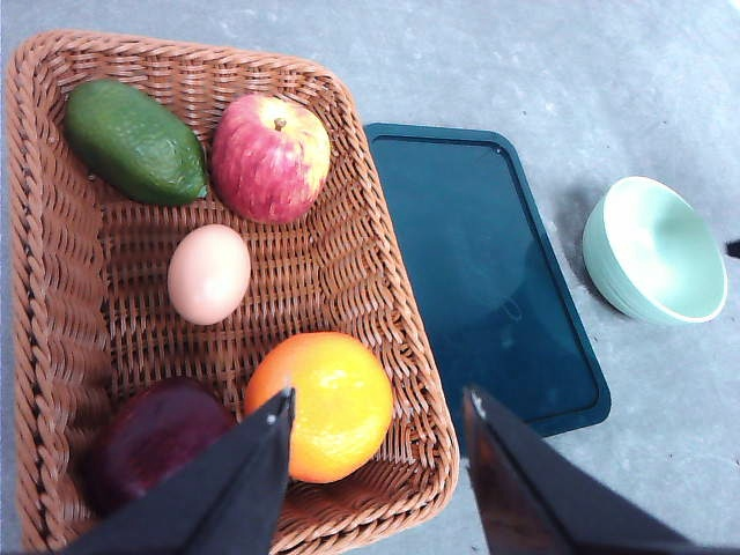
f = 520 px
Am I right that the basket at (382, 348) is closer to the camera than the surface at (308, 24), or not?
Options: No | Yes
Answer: Yes
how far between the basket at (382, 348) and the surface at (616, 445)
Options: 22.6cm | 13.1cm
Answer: 22.6cm
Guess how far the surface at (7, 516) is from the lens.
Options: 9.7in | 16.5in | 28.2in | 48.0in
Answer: 9.7in
